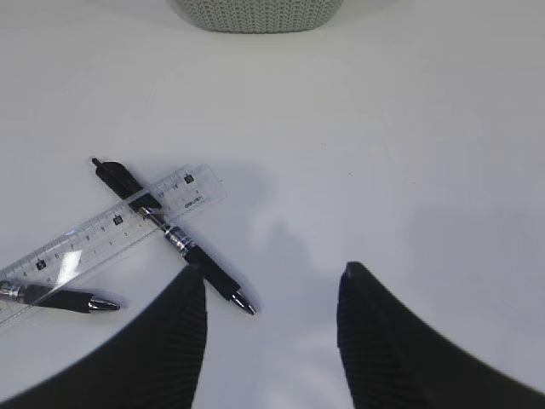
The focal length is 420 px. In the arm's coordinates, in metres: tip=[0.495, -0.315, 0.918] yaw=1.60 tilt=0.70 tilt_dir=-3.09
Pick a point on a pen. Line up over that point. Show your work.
Pen: at (23, 293)
Going straight down, the gripper lands at: (270, 292)
Gap right in the image: about -0.142 m
Gap up in the image: about 0.001 m
Image right, in the arm's axes = (cos(yaw), sin(yaw)) = (cos(1.60), sin(1.60)) = (-0.029, 1.000)
Image up, in the arm's axes = (-sin(yaw), cos(yaw)) = (-1.000, -0.029)
Move = gap right * image right + gap up * image up = -0.142 * (-0.029, 1.000) + 0.001 * (-1.000, -0.029) = (0.003, -0.142) m
New position = tip + move = (0.495, -0.315) + (0.003, -0.142) = (0.498, -0.457) m
Distance to move = sqrt(0.003^2 + (-0.142)^2) = 0.142 m
Lined up before moving (within 0.02 m)? 0.142 >= 0.02, so no
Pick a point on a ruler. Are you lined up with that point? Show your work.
Ruler: at (94, 243)
Going straight down, the gripper lands at: (270, 292)
Gap right in the image: about -0.106 m
Gap up in the image: about 0.030 m
Image right, in the arm's axes = (cos(yaw), sin(yaw)) = (cos(1.60), sin(1.60)) = (-0.029, 1.000)
Image up, in the arm's axes = (-sin(yaw), cos(yaw)) = (-1.000, -0.029)
Move = gap right * image right + gap up * image up = -0.106 * (-0.029, 1.000) + 0.030 * (-1.000, -0.029) = (-0.027, -0.107) m
New position = tip + move = (0.495, -0.315) + (-0.027, -0.107) = (0.468, -0.422) m
Distance to move = sqrt((-0.027)^2 + (-0.107)^2) = 0.110 m
Lined up (within 0.02 m)? 0.110 >= 0.02, so no
